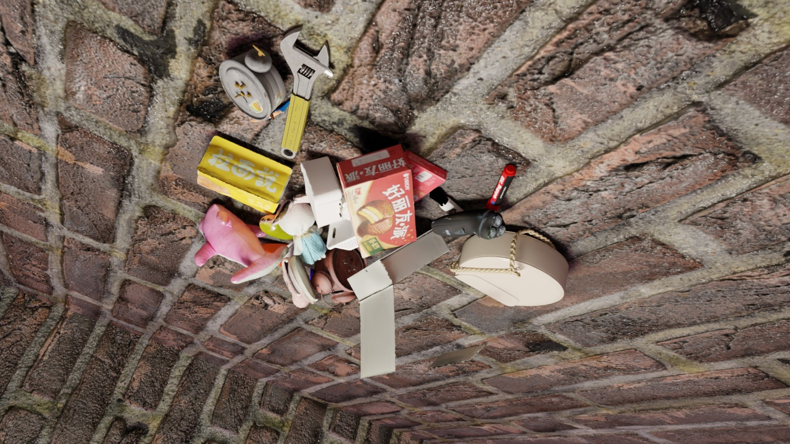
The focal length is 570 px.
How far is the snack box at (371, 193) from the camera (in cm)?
100.3
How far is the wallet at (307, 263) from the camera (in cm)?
135.4
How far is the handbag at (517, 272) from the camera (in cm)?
115.5
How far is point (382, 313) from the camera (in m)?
1.047
